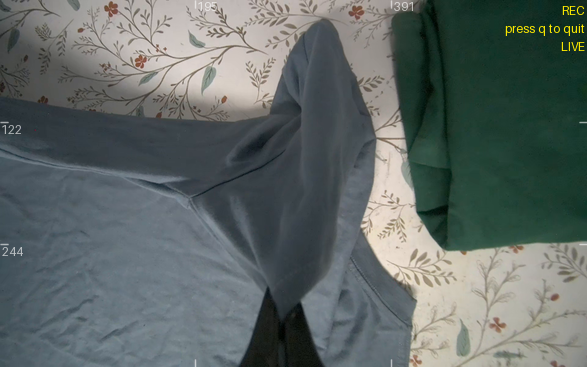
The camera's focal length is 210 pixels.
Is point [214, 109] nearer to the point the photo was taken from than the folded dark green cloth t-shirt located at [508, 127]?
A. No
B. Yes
A.
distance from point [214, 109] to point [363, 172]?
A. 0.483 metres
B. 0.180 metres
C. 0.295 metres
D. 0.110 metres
B.
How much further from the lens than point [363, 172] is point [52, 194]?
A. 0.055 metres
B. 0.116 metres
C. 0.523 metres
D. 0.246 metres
A.
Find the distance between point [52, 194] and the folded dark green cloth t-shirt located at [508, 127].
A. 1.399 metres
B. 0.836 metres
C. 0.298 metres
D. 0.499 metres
D.
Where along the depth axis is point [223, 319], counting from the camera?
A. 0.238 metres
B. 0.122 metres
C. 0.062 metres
A.
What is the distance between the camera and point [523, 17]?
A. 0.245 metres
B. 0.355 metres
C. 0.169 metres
C.
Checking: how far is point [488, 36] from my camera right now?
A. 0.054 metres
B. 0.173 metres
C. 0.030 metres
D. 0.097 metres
B.
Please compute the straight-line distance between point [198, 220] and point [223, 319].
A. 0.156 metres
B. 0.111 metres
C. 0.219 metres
B.
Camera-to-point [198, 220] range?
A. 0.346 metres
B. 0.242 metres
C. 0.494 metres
B.
